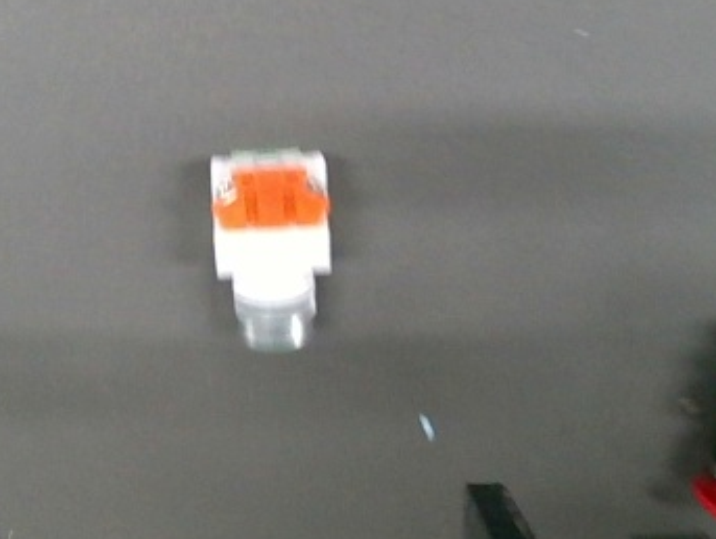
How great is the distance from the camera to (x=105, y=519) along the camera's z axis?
1.019 feet

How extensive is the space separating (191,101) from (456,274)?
0.112 meters

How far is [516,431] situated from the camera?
32.0 centimetres

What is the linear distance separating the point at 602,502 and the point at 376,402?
104 millimetres

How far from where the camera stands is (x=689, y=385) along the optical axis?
0.323 metres

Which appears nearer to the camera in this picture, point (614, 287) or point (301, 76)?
point (301, 76)

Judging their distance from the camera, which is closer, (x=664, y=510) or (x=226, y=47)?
(x=226, y=47)

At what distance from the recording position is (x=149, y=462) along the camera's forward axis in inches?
12.01

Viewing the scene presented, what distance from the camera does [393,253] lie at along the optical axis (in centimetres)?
28.9

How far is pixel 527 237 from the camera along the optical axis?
294 mm

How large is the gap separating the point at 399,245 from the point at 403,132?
0.040 m

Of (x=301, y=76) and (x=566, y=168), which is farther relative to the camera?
(x=566, y=168)

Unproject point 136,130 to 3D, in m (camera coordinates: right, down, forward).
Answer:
(-0.074, -0.046, 0.263)

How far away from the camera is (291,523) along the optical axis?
12.66 inches

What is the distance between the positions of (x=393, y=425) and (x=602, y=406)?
81mm

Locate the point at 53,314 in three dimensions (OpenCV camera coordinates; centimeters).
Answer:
(-10.8, 1.6, 28.0)

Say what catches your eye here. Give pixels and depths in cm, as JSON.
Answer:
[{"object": "orange block", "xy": [274, 199], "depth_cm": 24.9}]

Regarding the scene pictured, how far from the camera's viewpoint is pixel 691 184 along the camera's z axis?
29.5 cm
